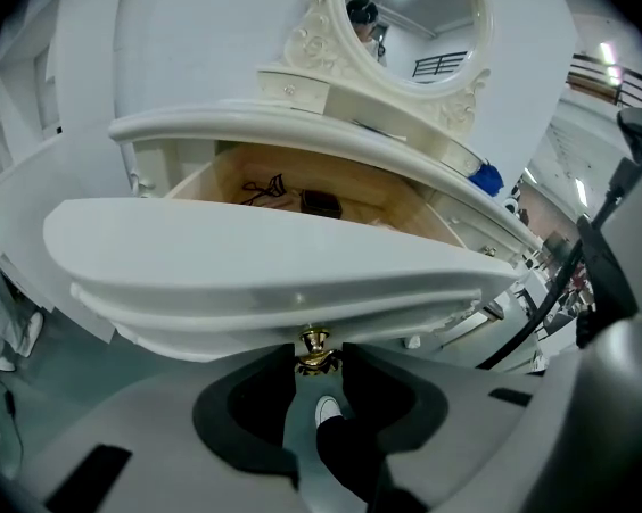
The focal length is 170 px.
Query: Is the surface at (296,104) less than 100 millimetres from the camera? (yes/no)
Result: No.
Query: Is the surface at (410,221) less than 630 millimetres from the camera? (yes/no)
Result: Yes.
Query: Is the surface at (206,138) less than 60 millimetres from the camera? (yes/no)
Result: No.
